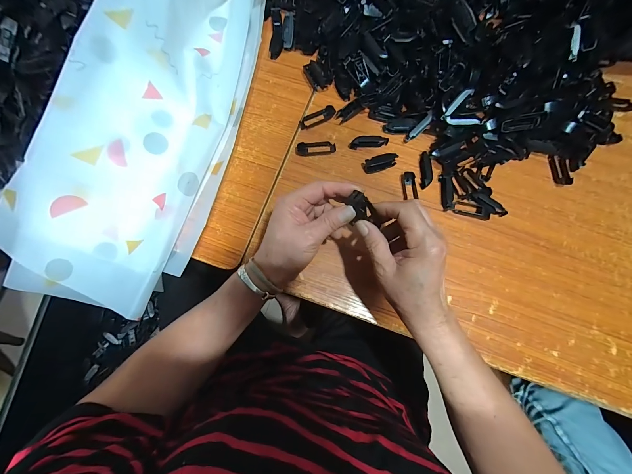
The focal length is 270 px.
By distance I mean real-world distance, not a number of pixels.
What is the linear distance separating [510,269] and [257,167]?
384 mm

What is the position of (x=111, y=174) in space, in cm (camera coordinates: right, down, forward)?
(-27.4, -8.3, 35.7)

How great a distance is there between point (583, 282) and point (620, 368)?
108 millimetres

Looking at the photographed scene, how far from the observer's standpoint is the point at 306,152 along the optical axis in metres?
0.40

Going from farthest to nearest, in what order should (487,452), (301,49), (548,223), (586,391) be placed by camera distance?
(301,49) > (548,223) > (586,391) > (487,452)

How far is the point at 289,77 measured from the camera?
1.411ft

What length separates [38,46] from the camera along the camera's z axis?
0.35 metres

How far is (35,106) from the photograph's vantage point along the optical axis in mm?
367

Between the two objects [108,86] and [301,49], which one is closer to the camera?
[108,86]

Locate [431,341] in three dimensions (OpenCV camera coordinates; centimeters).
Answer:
(11.2, 10.1, 25.8)

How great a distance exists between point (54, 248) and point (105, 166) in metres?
0.12

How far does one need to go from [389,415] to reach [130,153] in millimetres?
471

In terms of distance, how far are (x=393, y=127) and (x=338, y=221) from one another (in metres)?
0.21

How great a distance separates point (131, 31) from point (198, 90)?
10.0 cm

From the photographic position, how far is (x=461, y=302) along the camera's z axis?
1.159ft

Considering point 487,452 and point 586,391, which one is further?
point 586,391

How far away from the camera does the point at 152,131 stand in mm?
380

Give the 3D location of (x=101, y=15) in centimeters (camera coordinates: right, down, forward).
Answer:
(-27.4, -28.3, 34.1)

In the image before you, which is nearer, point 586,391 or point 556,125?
point 586,391

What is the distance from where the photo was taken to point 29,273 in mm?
344

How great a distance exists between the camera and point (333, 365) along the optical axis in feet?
1.30

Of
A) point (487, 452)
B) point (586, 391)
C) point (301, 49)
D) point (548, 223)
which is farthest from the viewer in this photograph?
point (301, 49)

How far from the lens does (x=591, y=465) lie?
18.18 inches
